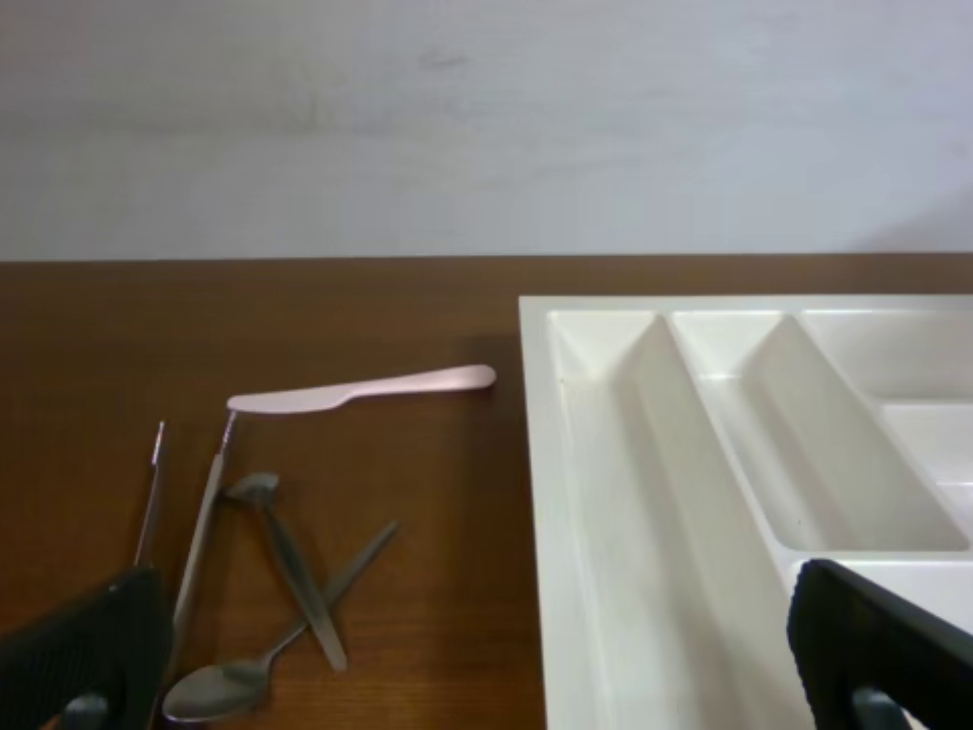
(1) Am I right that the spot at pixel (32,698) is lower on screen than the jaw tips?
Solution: Yes.
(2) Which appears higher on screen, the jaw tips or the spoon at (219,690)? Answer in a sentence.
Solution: The jaw tips are higher in the camera image.
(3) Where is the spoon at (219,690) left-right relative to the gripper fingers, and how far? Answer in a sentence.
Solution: It comes to 10.5 cm to the left.
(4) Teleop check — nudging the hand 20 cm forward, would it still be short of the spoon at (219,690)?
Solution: no
